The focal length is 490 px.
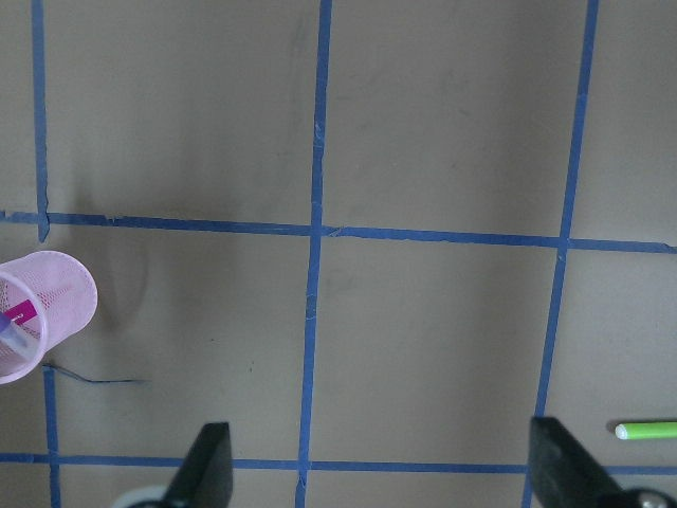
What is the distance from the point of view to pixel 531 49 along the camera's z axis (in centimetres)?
44.1

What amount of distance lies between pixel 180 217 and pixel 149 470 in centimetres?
25.8

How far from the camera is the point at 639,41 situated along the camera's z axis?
0.445 meters

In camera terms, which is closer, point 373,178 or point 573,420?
point 373,178

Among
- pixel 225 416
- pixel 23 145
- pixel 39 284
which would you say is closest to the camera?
pixel 39 284

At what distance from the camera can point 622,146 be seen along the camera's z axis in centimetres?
46.1

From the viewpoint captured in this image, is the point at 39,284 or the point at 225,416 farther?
the point at 225,416

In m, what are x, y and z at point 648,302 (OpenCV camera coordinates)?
(0.308, 0.048, 0.489)

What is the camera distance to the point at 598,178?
0.465 meters

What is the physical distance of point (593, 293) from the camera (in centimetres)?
48.5

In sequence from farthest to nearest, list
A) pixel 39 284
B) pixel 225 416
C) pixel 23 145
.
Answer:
pixel 225 416 → pixel 23 145 → pixel 39 284

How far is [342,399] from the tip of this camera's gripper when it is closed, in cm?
34.2

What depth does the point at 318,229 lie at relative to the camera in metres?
0.460

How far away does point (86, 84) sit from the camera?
427 millimetres

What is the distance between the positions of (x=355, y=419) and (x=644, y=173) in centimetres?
36.8

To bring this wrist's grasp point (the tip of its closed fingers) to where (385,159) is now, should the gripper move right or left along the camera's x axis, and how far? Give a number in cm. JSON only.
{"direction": "right", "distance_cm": 2.9}

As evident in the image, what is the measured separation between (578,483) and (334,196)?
36.2cm

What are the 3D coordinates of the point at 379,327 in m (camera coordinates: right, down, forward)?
(0.038, 0.072, 0.480)

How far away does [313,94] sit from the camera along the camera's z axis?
0.439 meters

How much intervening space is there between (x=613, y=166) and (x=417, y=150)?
7.39 inches

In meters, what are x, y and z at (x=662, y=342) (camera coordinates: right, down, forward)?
(0.327, 0.090, 0.498)

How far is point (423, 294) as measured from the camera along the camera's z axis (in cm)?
47.7

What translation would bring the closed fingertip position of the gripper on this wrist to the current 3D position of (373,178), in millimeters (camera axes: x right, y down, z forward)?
(19, -128, 294)

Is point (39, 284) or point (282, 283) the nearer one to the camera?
point (39, 284)

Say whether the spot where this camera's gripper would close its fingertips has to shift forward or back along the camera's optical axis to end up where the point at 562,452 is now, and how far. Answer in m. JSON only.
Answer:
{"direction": "back", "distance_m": 0.036}

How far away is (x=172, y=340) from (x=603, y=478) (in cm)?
42.4

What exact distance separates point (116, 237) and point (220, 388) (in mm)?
174
